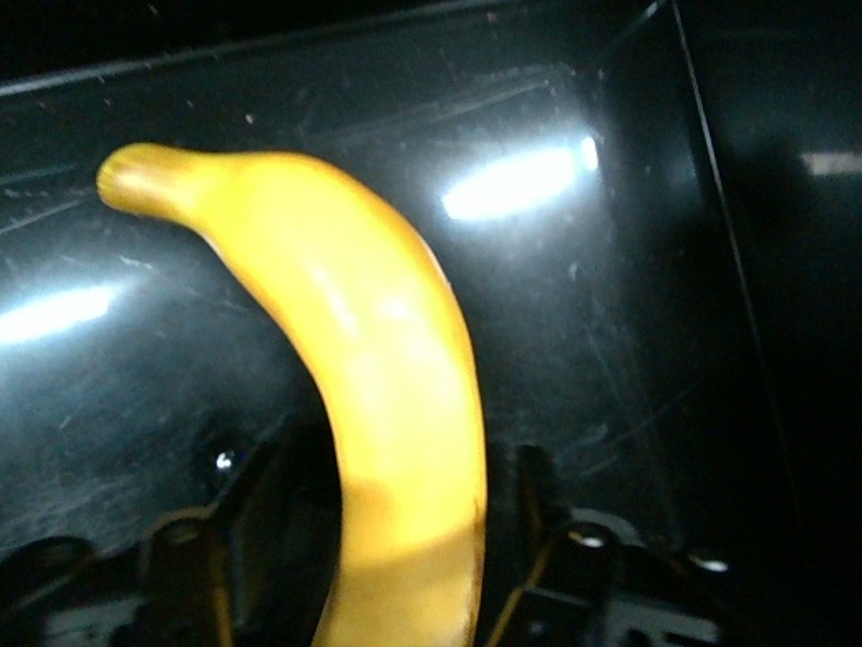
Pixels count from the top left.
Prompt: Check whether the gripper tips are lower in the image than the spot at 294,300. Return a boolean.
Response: true

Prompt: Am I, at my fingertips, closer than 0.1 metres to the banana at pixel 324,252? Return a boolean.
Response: true

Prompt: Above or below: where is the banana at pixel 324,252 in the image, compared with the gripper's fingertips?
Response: above

